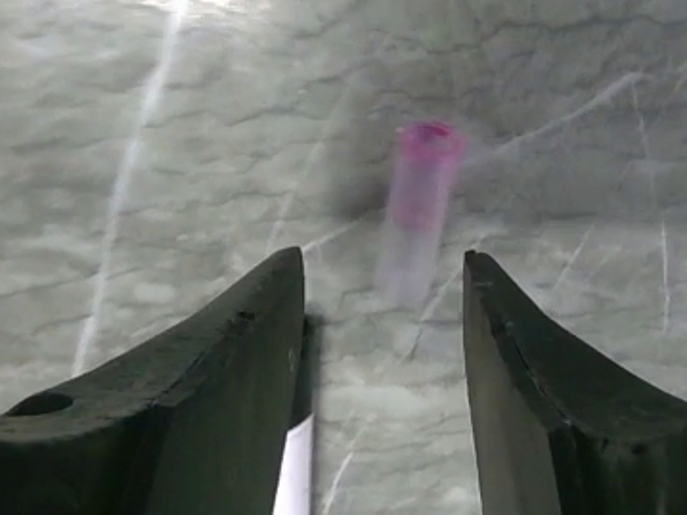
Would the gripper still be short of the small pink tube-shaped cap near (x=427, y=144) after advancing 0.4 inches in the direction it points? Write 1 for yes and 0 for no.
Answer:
1
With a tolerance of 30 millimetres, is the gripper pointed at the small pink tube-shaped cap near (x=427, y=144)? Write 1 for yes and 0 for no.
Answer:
1
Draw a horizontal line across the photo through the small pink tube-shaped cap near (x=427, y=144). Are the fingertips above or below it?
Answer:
below
